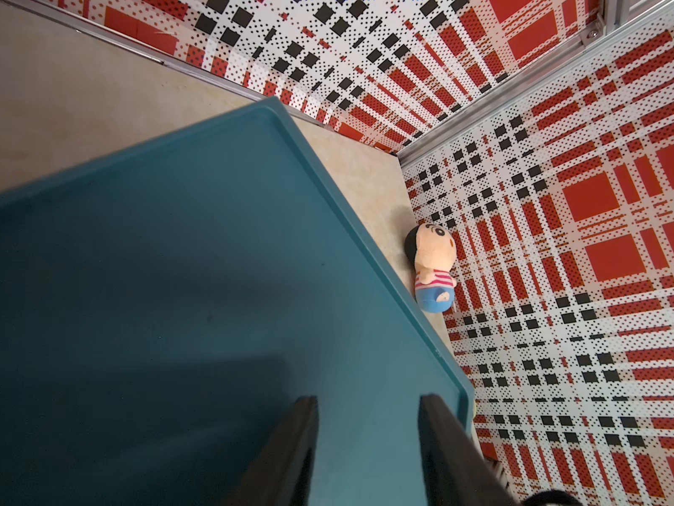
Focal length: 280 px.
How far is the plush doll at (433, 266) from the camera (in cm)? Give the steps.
Real size ≈ 16.4 cm
Endpoints: (424, 224), (444, 310)
Size in the image = √((444 − 424)² + (310 − 224)²) = 88 px
Distance from the camera = focal length × real size ÷ size in the image = 280 × 16.4 ÷ 88 = 52.2 cm
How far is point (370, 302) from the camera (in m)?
0.143
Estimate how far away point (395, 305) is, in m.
0.152
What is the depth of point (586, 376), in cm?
55.4
